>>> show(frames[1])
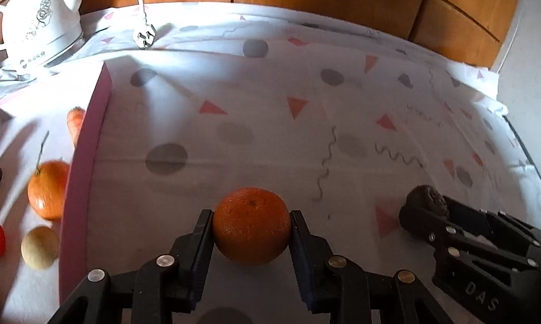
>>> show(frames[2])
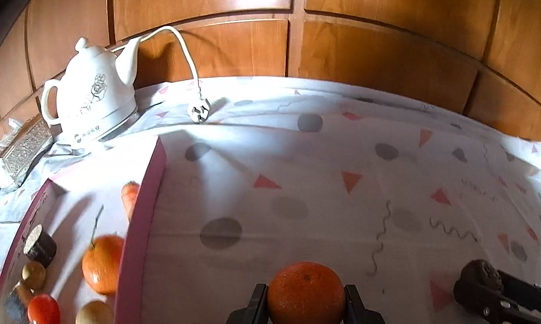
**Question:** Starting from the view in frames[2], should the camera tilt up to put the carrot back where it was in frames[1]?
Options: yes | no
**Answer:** no

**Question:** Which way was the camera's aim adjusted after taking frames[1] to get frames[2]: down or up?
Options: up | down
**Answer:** up

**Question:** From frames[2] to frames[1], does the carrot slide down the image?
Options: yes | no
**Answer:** no

